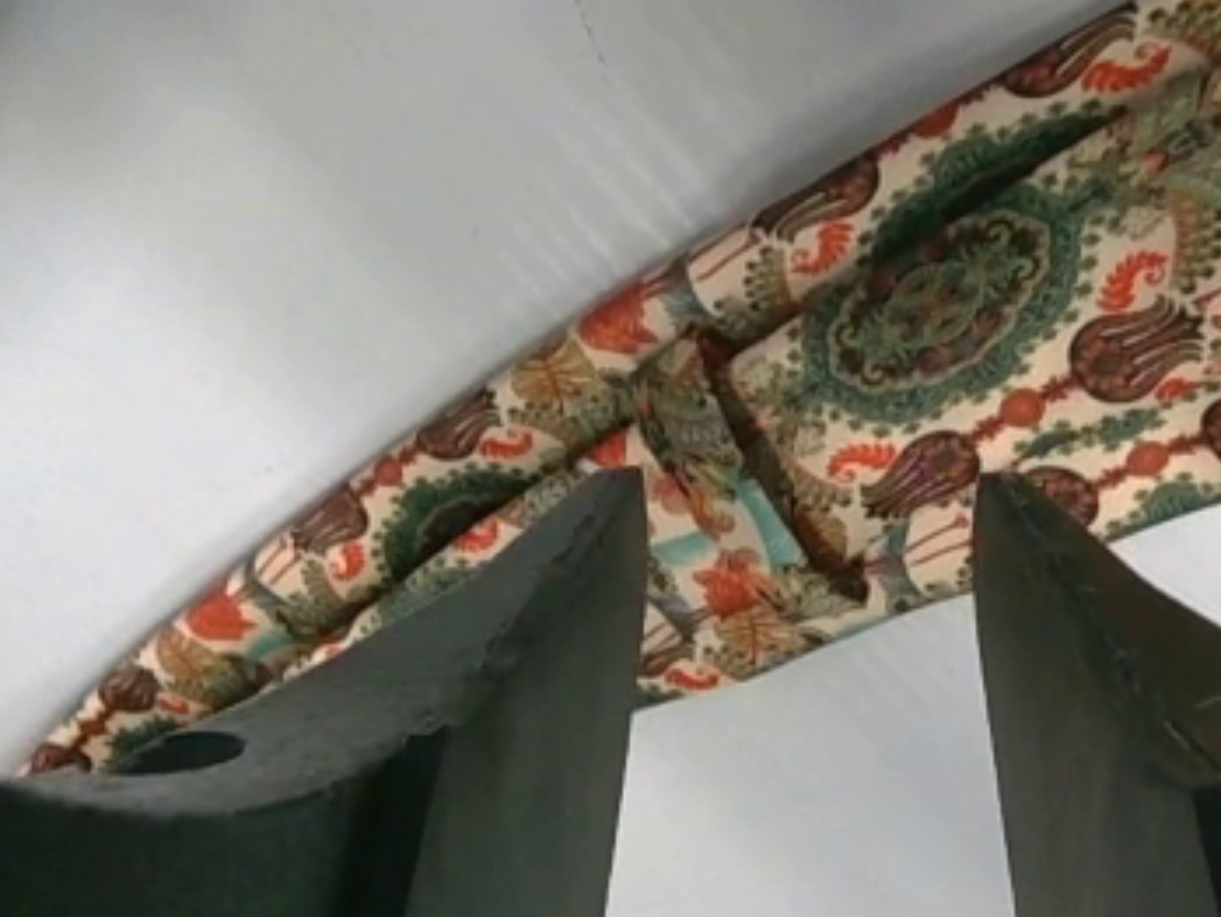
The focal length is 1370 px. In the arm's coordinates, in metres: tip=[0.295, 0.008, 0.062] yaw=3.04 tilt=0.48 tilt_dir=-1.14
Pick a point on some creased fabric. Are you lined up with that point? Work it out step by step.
Creased fabric: pixel (1072, 299)
Where the gripper would land: (892, 347)
Gap right in the image: about 0.024 m
Gap up in the image: about 0.009 m
Image right, in the arm's axes = (cos(yaw), sin(yaw)) = (cos(3.04), sin(3.04)) = (-0.995, 0.101)
Image up, in the arm's axes = (-sin(yaw), cos(yaw)) = (-0.101, -0.995)
Move = gap right * image right + gap up * image up = 0.024 * (-0.995, 0.101) + 0.009 * (-0.101, -0.995) = (-0.025, -0.007) m
New position = tip + move = (0.295, 0.008) + (-0.025, -0.007) = (0.270, 0.001) m
Length of the move = sqrt((-0.025)^2 + (-0.007)^2) = 0.026 m
Lined up (within 0.02 m)? 0.026 >= 0.02, so no
